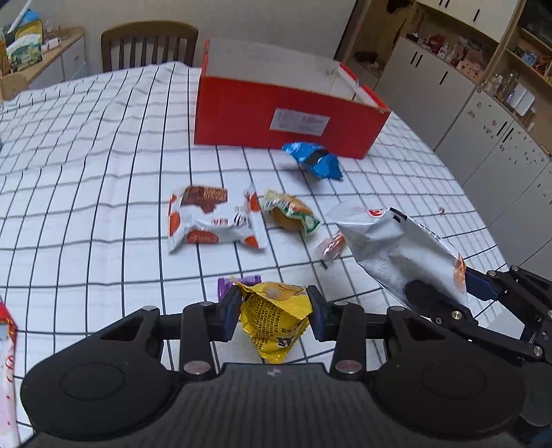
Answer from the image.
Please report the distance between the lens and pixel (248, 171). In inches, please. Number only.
12.6

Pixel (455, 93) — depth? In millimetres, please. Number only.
1456

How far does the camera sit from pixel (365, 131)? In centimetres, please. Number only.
35.0

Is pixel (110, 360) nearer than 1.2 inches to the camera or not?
no

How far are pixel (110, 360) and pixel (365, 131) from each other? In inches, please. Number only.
15.5

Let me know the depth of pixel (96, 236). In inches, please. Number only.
8.4

